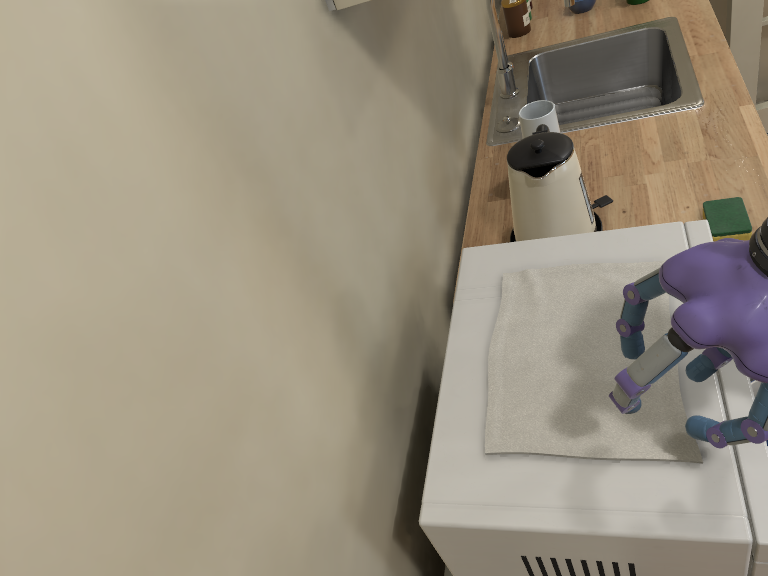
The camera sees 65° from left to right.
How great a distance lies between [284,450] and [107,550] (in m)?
0.228

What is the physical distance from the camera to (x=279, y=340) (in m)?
0.624

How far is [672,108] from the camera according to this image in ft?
4.576

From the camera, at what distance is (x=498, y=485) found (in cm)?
66.4

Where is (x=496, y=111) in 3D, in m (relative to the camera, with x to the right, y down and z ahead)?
(0.312, -0.489, 1.657)

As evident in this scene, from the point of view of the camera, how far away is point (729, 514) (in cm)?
56.7

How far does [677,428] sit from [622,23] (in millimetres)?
1528

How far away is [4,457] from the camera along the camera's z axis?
13.49 inches

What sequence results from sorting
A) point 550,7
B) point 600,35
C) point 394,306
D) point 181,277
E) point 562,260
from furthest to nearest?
1. point 550,7
2. point 600,35
3. point 394,306
4. point 562,260
5. point 181,277

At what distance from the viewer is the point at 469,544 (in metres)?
0.675

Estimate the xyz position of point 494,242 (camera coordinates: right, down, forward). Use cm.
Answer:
(23.6, -9.7, 127.8)

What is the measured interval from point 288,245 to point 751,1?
218.0 centimetres

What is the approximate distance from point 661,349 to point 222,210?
0.401m

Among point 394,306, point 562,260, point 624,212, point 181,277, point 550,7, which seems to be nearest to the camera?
point 181,277

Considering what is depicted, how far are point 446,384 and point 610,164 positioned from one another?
2.619ft

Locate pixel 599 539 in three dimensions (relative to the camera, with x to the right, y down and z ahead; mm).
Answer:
(217, 253, 601)

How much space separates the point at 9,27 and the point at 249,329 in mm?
306

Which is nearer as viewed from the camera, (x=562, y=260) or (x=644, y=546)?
(x=644, y=546)

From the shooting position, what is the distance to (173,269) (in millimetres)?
487

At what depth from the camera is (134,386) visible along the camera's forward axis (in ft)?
1.434

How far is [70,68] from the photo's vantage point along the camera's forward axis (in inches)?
16.19

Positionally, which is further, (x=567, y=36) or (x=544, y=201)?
(x=567, y=36)

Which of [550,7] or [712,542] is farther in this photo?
[550,7]
